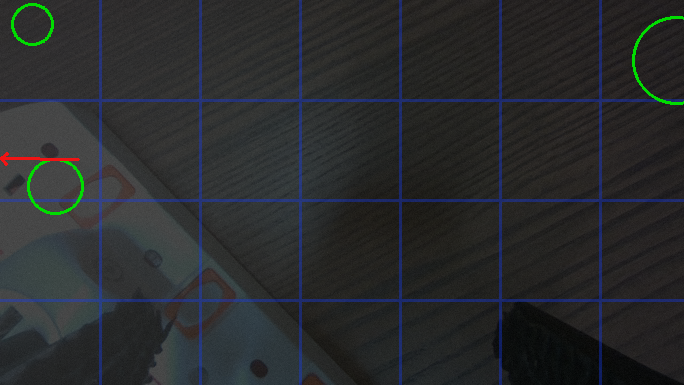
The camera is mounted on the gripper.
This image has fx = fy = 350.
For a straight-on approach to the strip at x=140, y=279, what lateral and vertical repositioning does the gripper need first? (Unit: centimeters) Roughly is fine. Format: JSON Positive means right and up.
{"right_cm": -6, "up_cm": 0}

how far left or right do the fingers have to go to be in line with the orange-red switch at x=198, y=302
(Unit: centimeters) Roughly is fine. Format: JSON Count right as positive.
{"right_cm": -5}

